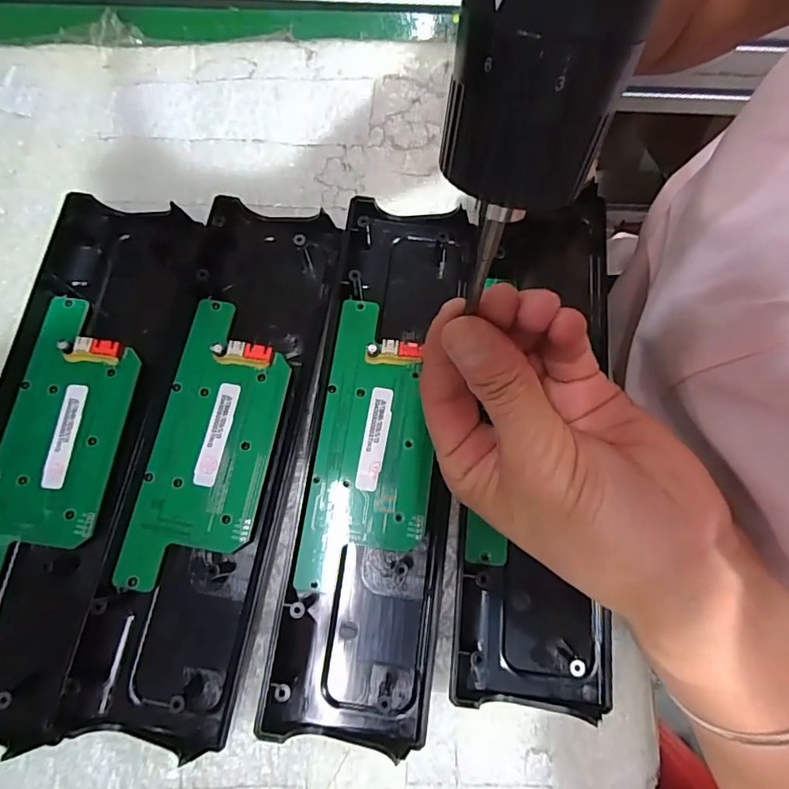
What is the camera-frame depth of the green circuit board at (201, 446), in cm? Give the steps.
Edges: (232, 304), (143, 592)
True size parallel to the image plane ≈ 14.3 cm
Size in the image = √((232 - 143)² + (592 - 304)²) = 301 px
Focal length ≈ 500 px
Depth = focal length × true size / size in the image = 500 × 14.3 / 301 = 23.8 cm
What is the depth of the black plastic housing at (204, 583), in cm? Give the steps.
Edges: (293, 220), (139, 738)
True size parallel to the image plane ≈ 25.7 cm
Size in the image = √((293 - 139)² + (738 - 220)²) = 540 px
Depth = focal length × true size / size in the image = 500 × 25.7 / 540 = 23.8 cm
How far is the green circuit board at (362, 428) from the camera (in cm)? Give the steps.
Edges: (375, 302), (325, 592)
True size parallel to the image plane ≈ 14.0 cm
Size in the image = √((375 - 325)² + (592 - 302)²) = 294 px
Depth = focal length × true size / size in the image = 500 × 14.0 / 294 = 23.8 cm
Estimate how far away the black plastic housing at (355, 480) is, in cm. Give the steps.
Edges: (425, 216), (341, 741)
True size parallel to the image plane ≈ 25.3 cm
Size in the image = √((425 - 341)² + (741 - 216)²) = 532 px
Depth = focal length × true size / size in the image = 500 × 25.3 / 532 = 23.8 cm
